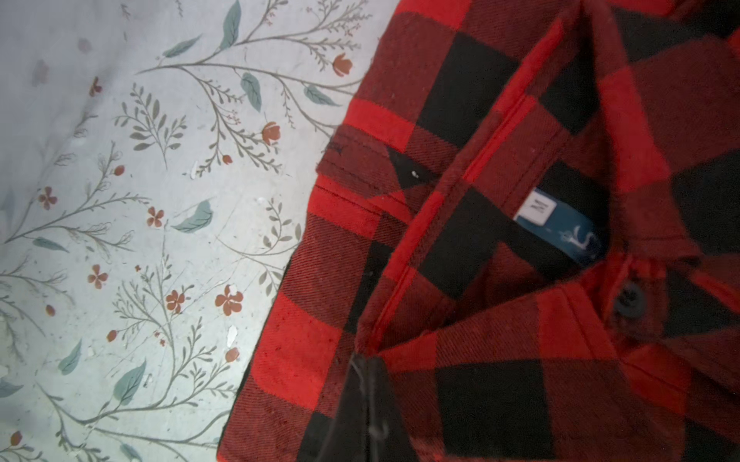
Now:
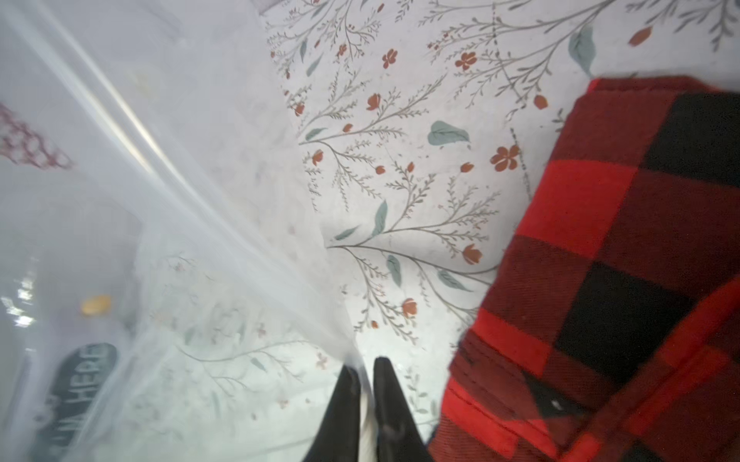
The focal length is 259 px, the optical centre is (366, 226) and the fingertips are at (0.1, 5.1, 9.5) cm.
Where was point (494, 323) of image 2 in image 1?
[364, 108]
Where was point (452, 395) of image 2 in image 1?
[320, 191]
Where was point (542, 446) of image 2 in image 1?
[399, 214]
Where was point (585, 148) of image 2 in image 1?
out of view
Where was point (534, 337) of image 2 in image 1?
[400, 117]
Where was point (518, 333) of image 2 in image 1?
[386, 113]
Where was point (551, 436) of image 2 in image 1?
[407, 203]
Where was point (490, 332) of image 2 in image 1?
[359, 117]
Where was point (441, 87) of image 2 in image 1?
out of view
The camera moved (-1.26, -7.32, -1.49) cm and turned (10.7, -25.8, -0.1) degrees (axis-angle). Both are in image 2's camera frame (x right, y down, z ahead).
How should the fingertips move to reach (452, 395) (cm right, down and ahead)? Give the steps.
In image 1: (320, 191)
Lens distortion: small, but non-square pixels can throw off triangulation
Depth ≈ 13.4 cm
Right of the camera ≈ 4.5 cm
Down from the camera ≈ 8.2 cm
Offset = (right, down, depth) − fingertips = (4.5, 8.2, 13.4) − (0.1, 5.1, 9.5) = (4.4, 3.1, 3.9) cm
Would closing now pinch that exact spot? no
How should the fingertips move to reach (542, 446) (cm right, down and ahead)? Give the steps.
In image 1: (399, 214)
Lens distortion: small
Corrected for the turn = (399, 214) rotated by (-10.7, 25.8, 0.1) degrees = (536, 266)
Shift in y = 266 − 446 = -180 px
Pixels from centre = 266 − 226 = 40 px
Depth = (focal length × move down − pixels from centre × move ahead) ÷ shift = (259 × (-7.32) − 40 × (-1.49)) ÷ (-180) = (-1895.88 − (-59.6)) ÷ (-180) = -1836.28 ÷ (-180) = 10.2 cm
Right of the camera ≈ 6.9 cm
Down from the camera ≈ 8.1 cm
Offset = (right, down, depth) − fingertips = (6.9, 8.1, 10.2) − (0.1, 5.1, 9.5) = (6.8, 3.0, 0.7) cm
Would closing now pinch that exact spot? no
